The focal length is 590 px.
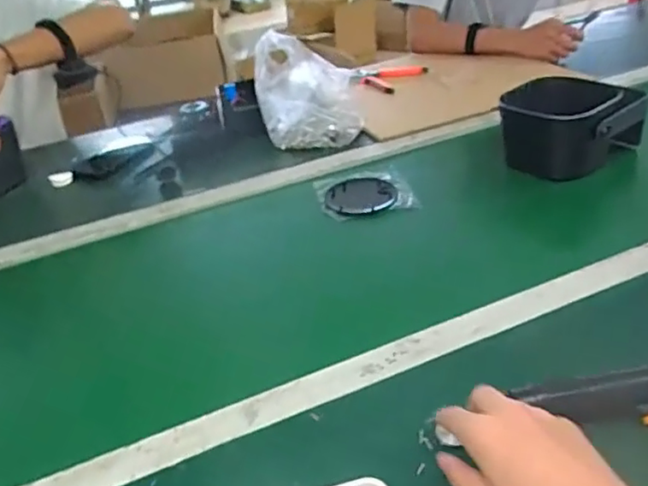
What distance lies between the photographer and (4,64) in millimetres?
941

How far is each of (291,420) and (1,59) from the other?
0.780 metres

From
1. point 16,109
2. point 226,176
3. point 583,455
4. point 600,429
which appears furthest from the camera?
point 16,109

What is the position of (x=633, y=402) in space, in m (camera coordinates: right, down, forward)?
(0.243, 0.125, 0.464)

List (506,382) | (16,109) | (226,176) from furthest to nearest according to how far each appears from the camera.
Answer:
(16,109)
(226,176)
(506,382)

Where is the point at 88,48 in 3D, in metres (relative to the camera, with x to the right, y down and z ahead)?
(-0.414, -0.342, 1.038)

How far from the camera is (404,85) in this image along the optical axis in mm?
1166

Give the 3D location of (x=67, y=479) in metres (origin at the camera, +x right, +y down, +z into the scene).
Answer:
(-0.215, 0.198, 0.496)

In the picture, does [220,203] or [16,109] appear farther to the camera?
[16,109]

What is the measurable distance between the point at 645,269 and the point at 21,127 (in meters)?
1.182

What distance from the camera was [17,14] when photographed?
3.847 ft

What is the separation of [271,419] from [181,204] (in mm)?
453

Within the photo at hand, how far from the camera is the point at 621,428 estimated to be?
1.519ft

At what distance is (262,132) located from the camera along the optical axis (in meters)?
1.007

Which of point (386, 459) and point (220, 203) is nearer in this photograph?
point (386, 459)

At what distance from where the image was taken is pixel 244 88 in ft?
3.561

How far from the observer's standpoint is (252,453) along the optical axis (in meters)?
0.483

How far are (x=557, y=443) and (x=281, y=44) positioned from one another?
2.684 feet

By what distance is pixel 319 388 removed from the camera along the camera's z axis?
0.538m

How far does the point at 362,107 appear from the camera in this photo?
1100mm

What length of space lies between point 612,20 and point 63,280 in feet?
4.554

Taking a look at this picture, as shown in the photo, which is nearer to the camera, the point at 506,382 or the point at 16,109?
the point at 506,382

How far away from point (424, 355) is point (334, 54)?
6.539 ft
